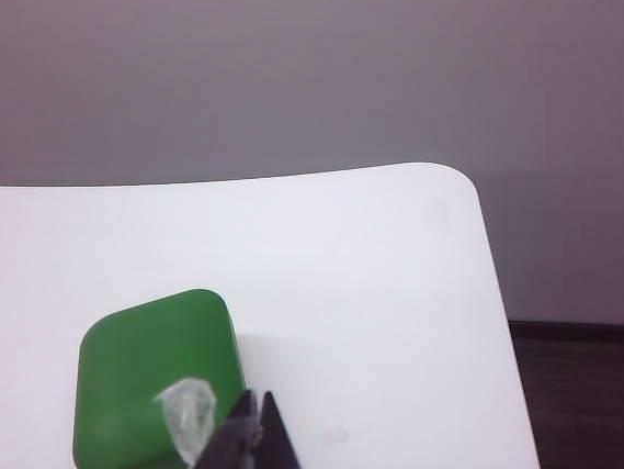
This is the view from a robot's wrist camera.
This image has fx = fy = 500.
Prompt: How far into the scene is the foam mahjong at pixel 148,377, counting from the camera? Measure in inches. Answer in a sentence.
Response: Along the camera's viewing axis, the foam mahjong at pixel 148,377 is 10 inches out.

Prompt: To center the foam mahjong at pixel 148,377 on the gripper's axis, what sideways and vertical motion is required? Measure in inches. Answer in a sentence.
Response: The in-plane displacement from the gripper axis to the foam mahjong at pixel 148,377 amounts to 3 inches to the left and 5 inches down.

